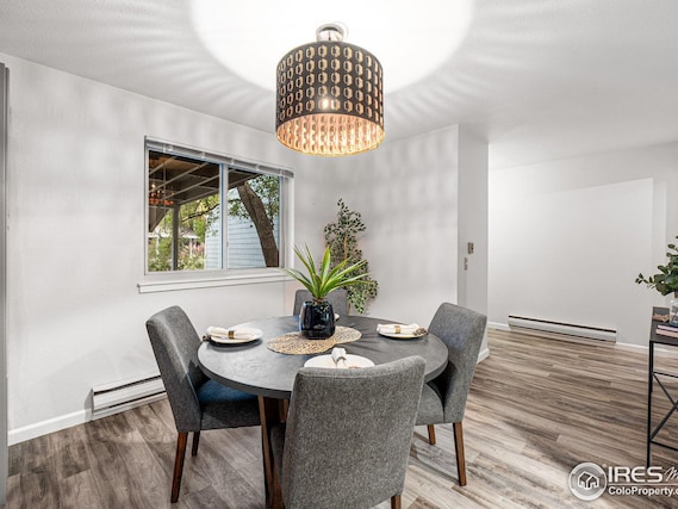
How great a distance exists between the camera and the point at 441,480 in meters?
1.81

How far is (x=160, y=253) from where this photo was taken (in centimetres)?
289

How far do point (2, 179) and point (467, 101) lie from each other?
307 centimetres

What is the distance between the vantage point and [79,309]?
2383 mm

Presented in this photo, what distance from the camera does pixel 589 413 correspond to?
8.43 ft

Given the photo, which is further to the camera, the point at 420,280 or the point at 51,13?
the point at 420,280

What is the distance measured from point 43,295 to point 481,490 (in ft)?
9.54

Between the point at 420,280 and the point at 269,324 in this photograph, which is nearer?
the point at 269,324

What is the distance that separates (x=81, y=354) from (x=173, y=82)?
207 centimetres

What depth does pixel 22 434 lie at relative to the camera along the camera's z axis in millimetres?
2140

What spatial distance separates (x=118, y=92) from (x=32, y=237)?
1.23 meters

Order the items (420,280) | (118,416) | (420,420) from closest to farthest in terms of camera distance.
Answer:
(420,420) < (118,416) < (420,280)

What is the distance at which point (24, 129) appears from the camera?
84.7 inches

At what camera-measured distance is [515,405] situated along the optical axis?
8.74 feet

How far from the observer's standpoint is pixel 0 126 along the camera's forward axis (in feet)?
5.17

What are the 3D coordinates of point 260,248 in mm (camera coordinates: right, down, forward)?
(-851, -63, 3633)

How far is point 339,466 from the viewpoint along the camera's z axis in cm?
105

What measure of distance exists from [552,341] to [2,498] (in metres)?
5.21

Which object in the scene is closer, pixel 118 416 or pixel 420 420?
pixel 420 420

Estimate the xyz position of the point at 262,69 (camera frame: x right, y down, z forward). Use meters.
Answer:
(-0.52, -1.25, 2.28)

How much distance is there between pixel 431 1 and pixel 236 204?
2440mm

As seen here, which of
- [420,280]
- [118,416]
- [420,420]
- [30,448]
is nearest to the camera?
[420,420]

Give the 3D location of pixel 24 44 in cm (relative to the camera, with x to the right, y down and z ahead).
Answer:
(-189, -126, 200)
